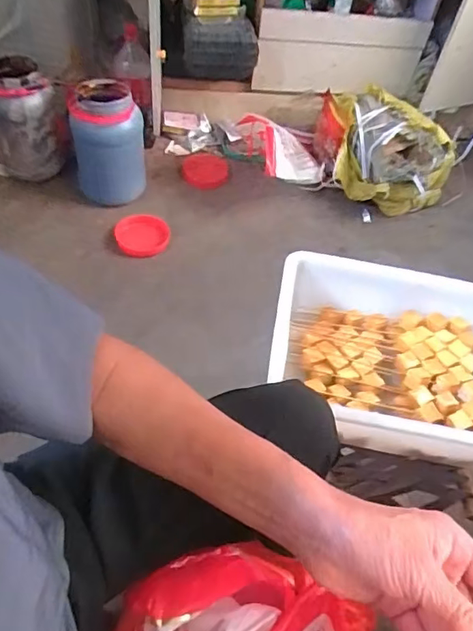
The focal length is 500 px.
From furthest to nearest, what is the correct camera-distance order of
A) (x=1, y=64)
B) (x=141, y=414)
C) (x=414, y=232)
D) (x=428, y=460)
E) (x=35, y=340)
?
(x=414, y=232)
(x=1, y=64)
(x=428, y=460)
(x=141, y=414)
(x=35, y=340)

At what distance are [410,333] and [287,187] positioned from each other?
756 millimetres

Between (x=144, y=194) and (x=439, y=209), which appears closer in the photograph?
(x=144, y=194)

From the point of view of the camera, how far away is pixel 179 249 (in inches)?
48.19

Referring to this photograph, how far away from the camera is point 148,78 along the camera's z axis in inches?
51.47

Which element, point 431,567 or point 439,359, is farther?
point 439,359

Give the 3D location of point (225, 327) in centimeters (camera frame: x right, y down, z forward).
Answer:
(-2.5, 2.6, 106.5)

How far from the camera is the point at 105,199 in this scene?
1.288 m

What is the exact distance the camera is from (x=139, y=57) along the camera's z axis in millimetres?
1278

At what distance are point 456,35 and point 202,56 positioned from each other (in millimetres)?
645

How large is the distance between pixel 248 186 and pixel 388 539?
1.221m

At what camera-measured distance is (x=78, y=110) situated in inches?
44.67

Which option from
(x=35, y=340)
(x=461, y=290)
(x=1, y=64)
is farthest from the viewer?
(x=1, y=64)

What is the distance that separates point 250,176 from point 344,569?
4.043 feet

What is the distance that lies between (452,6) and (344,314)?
99.3cm

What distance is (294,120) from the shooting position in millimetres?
1480

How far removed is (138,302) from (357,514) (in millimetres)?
871

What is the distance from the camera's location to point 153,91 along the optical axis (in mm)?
1311

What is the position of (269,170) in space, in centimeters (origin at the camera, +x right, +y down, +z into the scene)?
(7.8, -34.3, 120.6)

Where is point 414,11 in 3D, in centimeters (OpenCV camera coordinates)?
(48.7, -83.0, 141.9)

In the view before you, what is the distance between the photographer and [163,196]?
132.4cm

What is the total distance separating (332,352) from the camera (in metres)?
0.735

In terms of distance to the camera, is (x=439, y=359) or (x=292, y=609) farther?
(x=439, y=359)
